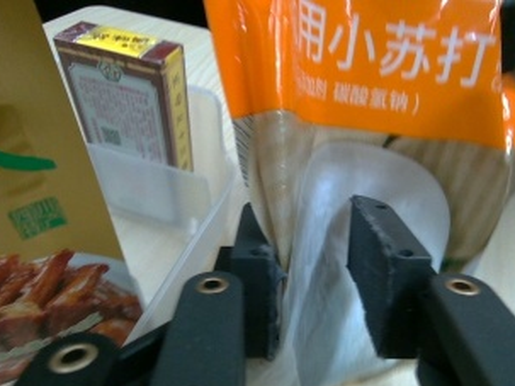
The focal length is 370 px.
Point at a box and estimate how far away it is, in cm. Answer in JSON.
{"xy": [123, 67], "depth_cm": 18.2}
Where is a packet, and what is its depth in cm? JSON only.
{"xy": [28, 283], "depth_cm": 14.8}
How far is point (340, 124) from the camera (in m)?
0.115
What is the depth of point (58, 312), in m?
0.162
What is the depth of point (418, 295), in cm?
7.6
